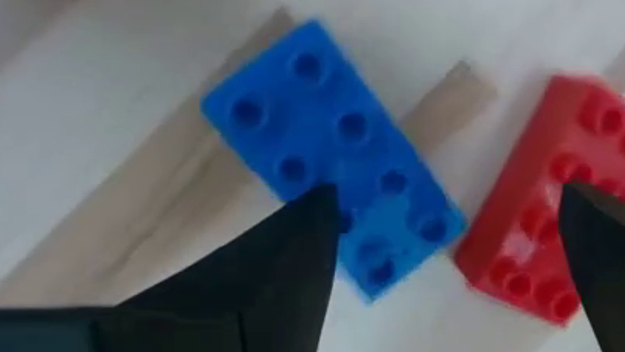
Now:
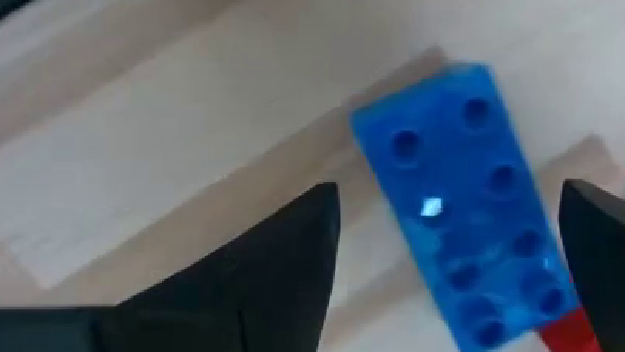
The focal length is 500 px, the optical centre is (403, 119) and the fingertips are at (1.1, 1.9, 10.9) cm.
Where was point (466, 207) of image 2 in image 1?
[325, 159]
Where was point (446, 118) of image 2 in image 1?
[286, 79]
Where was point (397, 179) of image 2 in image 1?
[254, 147]
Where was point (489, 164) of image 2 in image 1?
[336, 114]
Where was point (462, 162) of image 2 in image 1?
[310, 119]
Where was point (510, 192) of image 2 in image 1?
[364, 136]
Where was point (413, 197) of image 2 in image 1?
[273, 160]
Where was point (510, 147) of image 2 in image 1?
[357, 94]
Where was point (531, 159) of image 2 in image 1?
[393, 100]
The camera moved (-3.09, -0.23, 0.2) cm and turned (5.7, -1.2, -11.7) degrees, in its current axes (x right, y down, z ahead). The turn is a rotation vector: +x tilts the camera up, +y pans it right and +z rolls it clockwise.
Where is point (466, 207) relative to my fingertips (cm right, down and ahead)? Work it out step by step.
Same point in image 1: (325, 159)
Lens distortion: small
With the camera's turn undone = (325, 159) rotated by (-5.7, 1.2, 11.7) degrees = (323, 193)
Disparity in x = 323 - 466 = -143 px
Pixels from centre = 323 - 403 = -80 px
Depth = (focal length · move right - pixels from centre · move ahead) / disparity = (500 · (-3.09) - (-80) · 0.2) / (-143) = (-1545 - (-16)) / (-143) = -1529 / (-143) = 10.7 cm
Right of the camera = (x - centre x) · depth / focal length = (466 - 403) · 10.7 / 500 = 1.3 cm
Down from the camera = (y - centre y) · depth / focal length = (207 - 119) · 10.7 / 500 = 1.9 cm
Offset = (right, down, depth) - fingertips = (1.3, 1.9, 10.7) - (1.1, 1.9, 10.9) = (0.2, 0.0, -0.2) cm
Between the fingers? yes
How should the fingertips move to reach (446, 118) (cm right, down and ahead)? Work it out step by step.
Same point in image 1: (286, 79)
Lens distortion: small
With the camera's turn undone = (286, 79) rotated by (-5.7, 1.2, 11.7) degrees = (303, 107)
Disparity in x = 303 - 446 = -143 px
Pixels from centre = 303 - 403 = -100 px
Depth = (focal length · move right - pixels from centre · move ahead) / disparity = (500 · (-3.09) - (-100) · 0.2) / (-143) = (-1545 - (-20)) / (-143) = -1525 / (-143) = 10.7 cm
Right of the camera = (x - centre x) · depth / focal length = (446 - 403) · 10.7 / 500 = 0.9 cm
Down from the camera = (y - centre y) · depth / focal length = (118 - 119) · 10.7 / 500 = 0.0 cm
Offset = (right, down, depth) - fingertips = (0.9, 0.0, 10.7) - (1.1, 1.9, 10.9) = (-0.2, -1.9, -0.2) cm
Between the fingers? no
